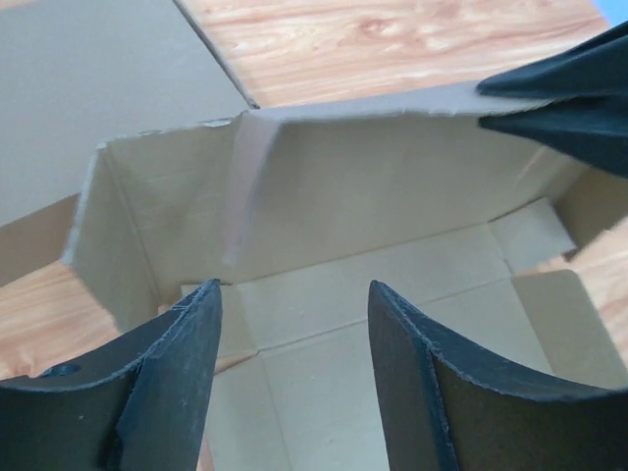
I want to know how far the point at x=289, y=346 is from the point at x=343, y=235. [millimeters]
roughly 100 millimeters
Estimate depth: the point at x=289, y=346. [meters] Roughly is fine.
roughly 0.34 meters
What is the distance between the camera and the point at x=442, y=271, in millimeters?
roughly 400 millimeters
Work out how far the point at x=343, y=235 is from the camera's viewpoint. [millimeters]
roughly 342 millimeters
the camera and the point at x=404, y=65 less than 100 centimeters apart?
yes
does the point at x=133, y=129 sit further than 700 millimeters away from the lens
no
